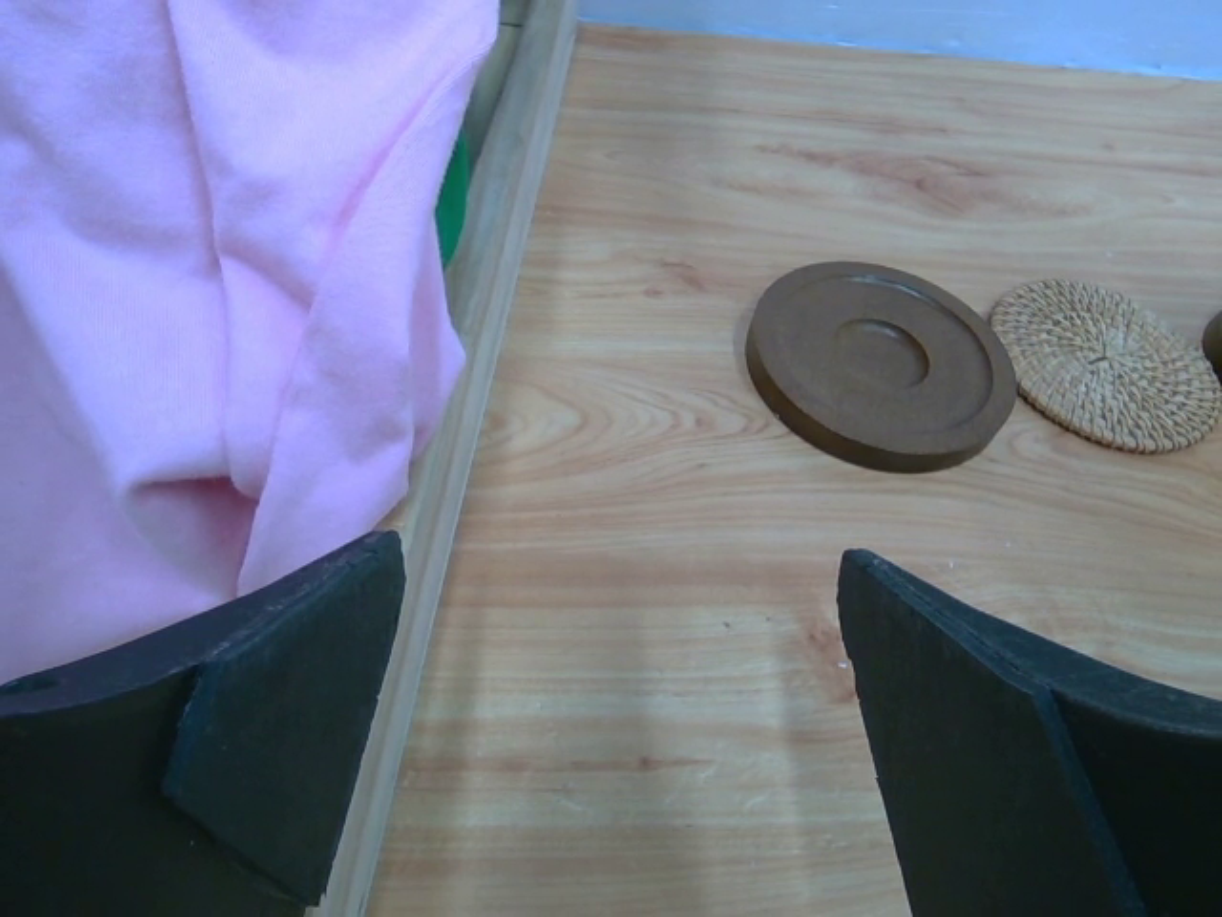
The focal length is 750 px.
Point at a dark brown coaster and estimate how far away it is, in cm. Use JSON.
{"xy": [867, 358], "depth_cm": 30.7}
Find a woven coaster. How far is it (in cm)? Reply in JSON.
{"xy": [1100, 363], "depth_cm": 31.9}
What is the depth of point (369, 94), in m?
0.169
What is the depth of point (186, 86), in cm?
16.0
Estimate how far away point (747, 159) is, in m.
0.398
